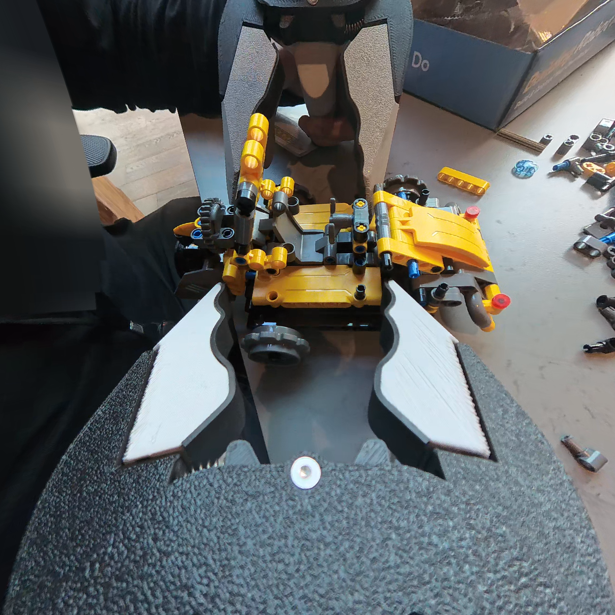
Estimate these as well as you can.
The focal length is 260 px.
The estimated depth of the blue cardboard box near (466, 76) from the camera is 22.3 cm.
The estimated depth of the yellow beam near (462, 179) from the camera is 20.6 cm.
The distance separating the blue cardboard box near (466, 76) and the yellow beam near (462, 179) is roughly 9.9 cm.
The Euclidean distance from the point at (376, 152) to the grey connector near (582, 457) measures 18.5 cm.
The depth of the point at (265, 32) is 15.3 cm.
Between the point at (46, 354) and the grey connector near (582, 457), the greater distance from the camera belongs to the point at (46, 354).
